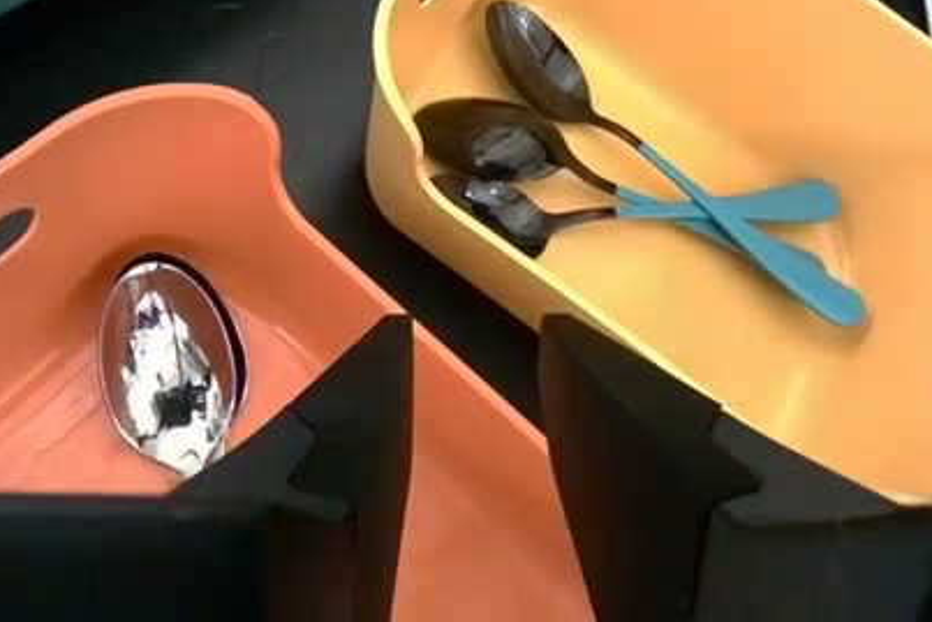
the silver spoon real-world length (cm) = 5.4
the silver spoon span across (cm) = 3.6
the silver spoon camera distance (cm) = 19.5
